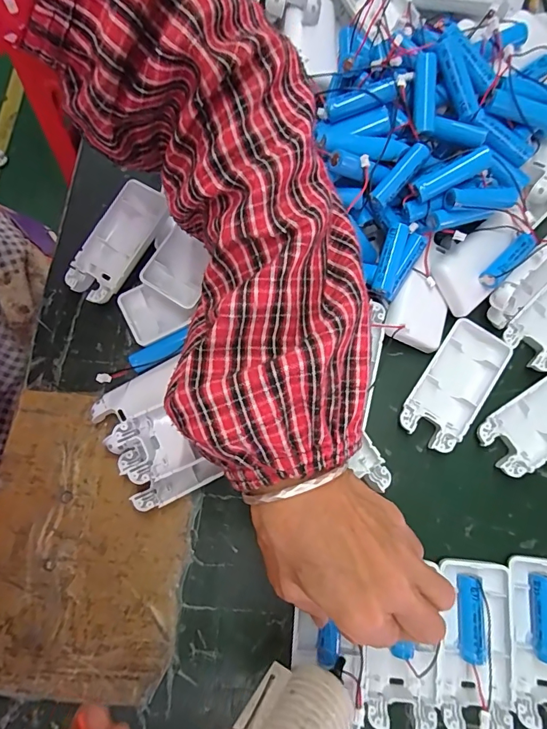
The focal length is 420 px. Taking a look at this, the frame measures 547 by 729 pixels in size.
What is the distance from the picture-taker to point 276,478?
0.202 metres

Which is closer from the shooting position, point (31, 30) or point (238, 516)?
point (31, 30)

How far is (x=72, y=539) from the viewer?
283mm

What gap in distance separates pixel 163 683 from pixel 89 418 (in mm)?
178

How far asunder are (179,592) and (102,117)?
27.6cm

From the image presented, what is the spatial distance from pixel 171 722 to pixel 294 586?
0.138 m

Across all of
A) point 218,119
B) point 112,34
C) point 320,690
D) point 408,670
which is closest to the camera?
point 112,34

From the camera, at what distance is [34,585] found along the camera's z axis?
0.276 m

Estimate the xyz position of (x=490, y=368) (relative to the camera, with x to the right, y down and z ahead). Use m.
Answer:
(0.159, 0.003, 0.308)

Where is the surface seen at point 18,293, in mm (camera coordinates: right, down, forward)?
(-229, -64, 381)

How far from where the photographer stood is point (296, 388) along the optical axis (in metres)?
0.188

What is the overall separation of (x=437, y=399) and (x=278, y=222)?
0.185 meters

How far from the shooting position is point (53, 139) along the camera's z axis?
837mm

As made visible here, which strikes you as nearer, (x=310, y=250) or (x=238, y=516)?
(x=310, y=250)

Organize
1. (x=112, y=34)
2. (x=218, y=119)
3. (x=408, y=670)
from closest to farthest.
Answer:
(x=112, y=34) → (x=218, y=119) → (x=408, y=670)

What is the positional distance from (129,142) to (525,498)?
334 mm

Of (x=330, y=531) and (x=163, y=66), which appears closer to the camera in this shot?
(x=163, y=66)

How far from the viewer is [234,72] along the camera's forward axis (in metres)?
0.187

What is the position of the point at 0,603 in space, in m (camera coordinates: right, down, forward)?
(-0.176, 0.155, 0.273)

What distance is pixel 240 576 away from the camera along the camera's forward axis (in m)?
0.283

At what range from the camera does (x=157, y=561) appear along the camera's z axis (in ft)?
0.928

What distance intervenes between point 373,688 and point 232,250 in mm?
276

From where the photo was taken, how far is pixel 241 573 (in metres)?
0.284
